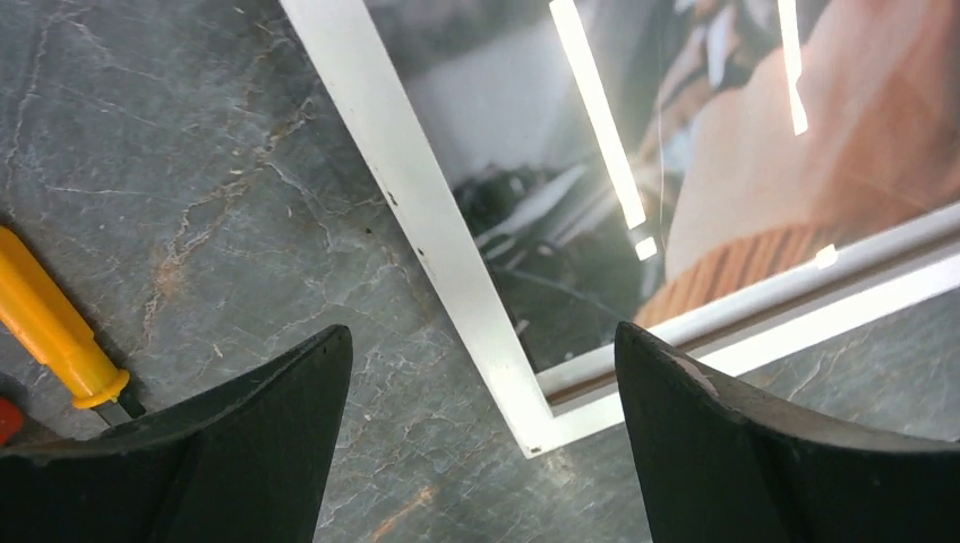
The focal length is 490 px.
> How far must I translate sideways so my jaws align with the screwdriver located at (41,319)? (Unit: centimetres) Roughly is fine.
Left: 16cm.
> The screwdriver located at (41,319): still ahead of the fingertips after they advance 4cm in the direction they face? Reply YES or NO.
NO.
